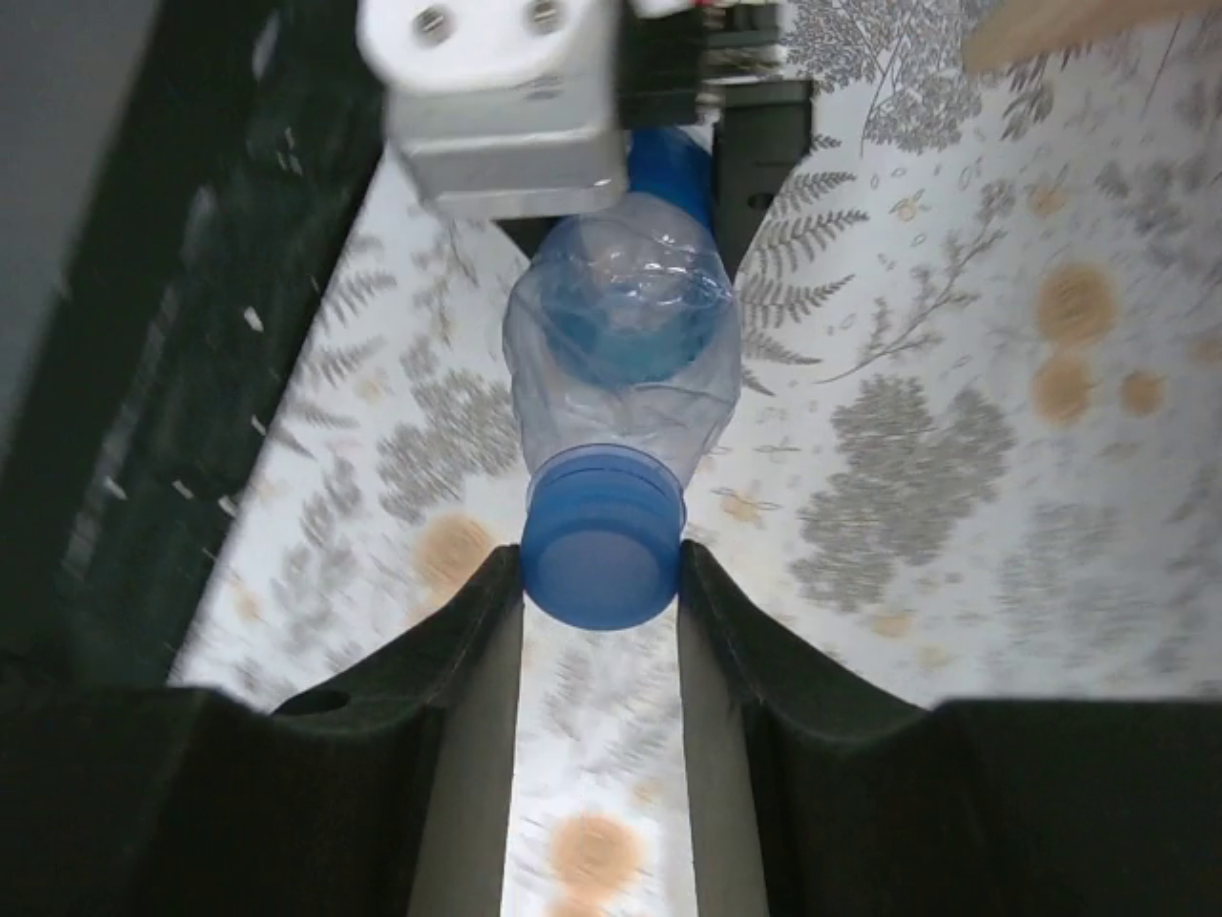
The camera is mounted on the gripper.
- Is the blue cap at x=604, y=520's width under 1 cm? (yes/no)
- No
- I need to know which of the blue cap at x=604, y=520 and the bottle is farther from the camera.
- The bottle, by depth.
